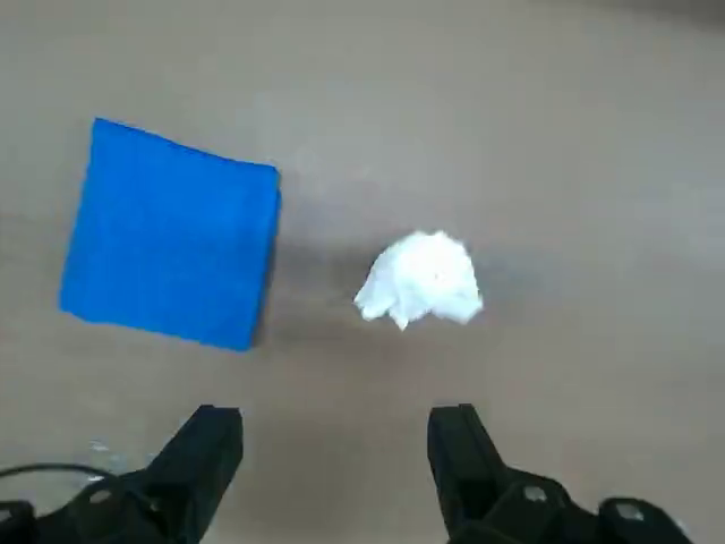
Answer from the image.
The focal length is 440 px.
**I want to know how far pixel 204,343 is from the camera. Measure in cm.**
Around 46.4 cm.

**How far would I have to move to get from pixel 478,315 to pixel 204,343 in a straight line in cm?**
My estimate is 29.7 cm.

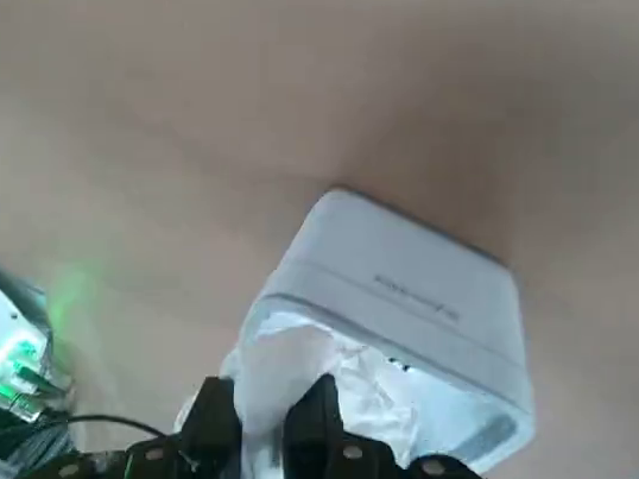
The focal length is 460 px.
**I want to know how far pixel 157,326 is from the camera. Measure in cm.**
Around 45.2 cm.

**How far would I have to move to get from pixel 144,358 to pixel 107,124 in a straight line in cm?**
My estimate is 27.3 cm.

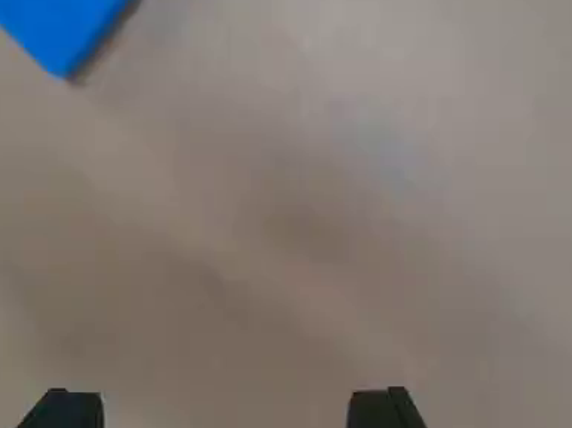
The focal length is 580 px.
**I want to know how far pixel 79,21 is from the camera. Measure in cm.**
Around 47.0 cm.

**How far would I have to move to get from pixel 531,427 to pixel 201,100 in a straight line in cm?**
My estimate is 42.0 cm.

